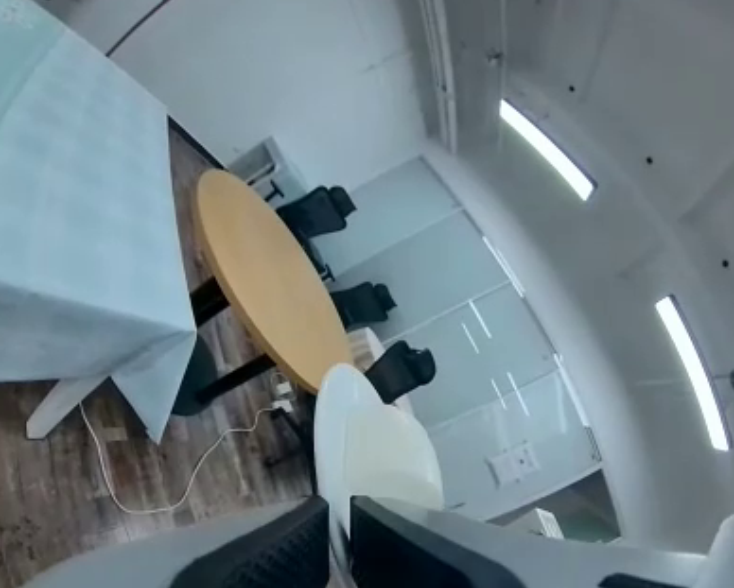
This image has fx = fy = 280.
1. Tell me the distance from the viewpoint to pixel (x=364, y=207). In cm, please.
Close to 376.2 centimetres.
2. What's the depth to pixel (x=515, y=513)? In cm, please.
Pixel (x=515, y=513) sits about 223.4 centimetres away.
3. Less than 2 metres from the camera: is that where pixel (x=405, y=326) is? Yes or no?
No.
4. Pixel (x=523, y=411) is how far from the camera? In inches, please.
The camera is 98.4 inches from pixel (x=523, y=411).
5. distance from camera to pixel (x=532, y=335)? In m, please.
2.741 metres or so.
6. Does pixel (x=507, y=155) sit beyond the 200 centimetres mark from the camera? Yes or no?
Yes.
